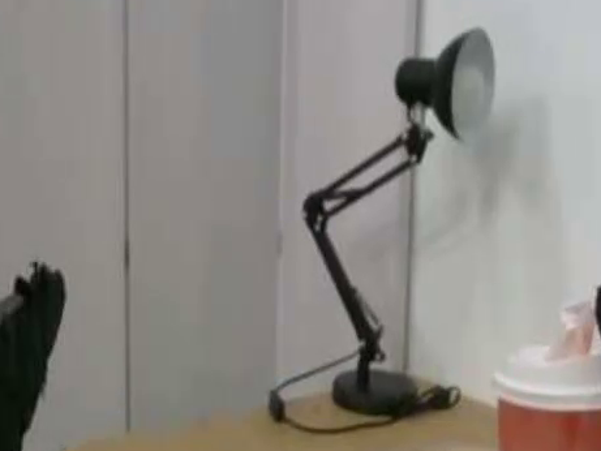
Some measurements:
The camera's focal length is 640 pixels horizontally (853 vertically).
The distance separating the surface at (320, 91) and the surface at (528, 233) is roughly fifty-six centimetres.
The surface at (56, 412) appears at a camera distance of one hundred twenty-two centimetres.
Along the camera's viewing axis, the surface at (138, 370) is one hundred thirty-two centimetres out.
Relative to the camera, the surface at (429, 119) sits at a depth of one hundred seventeen centimetres.
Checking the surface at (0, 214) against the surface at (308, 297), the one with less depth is the surface at (0, 214).
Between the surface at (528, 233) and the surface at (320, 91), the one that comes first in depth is the surface at (528, 233).
